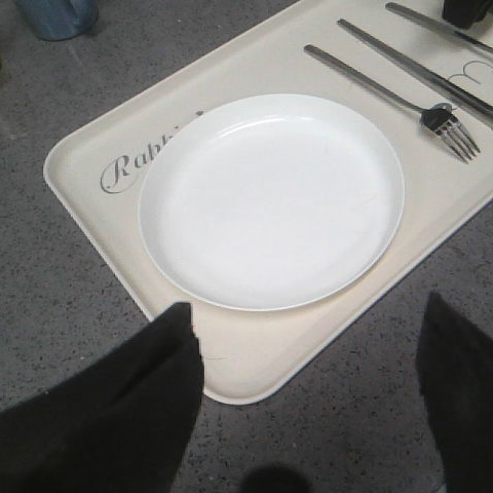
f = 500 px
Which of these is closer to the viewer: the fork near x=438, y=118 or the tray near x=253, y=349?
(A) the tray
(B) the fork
A
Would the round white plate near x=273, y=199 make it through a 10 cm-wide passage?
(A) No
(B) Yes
A
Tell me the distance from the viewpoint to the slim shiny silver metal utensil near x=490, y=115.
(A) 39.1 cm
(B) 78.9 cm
A
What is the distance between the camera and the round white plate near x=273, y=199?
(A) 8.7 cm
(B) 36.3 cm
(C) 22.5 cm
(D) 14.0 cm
B
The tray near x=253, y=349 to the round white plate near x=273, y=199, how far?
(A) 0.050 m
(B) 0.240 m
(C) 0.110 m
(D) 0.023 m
C
